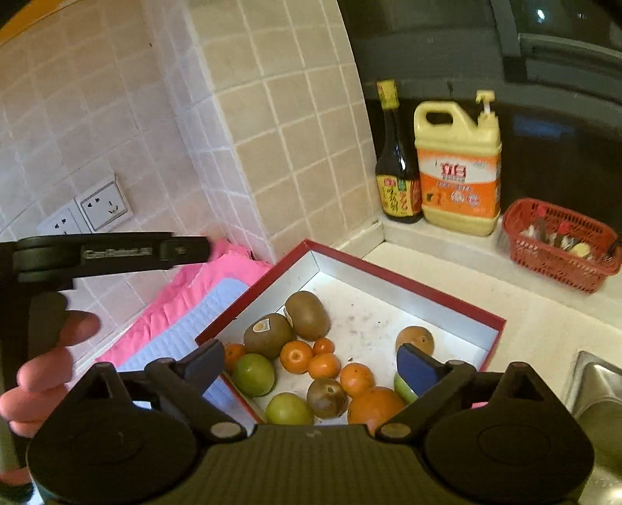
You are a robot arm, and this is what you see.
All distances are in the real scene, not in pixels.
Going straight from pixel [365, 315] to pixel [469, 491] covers 35.3 cm.
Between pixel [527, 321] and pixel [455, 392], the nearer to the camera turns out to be pixel [455, 392].
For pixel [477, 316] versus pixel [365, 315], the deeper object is pixel [365, 315].
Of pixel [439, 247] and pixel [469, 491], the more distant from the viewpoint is pixel [439, 247].
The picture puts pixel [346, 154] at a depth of 47.5 cm.
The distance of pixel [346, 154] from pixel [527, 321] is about 40.8 cm.
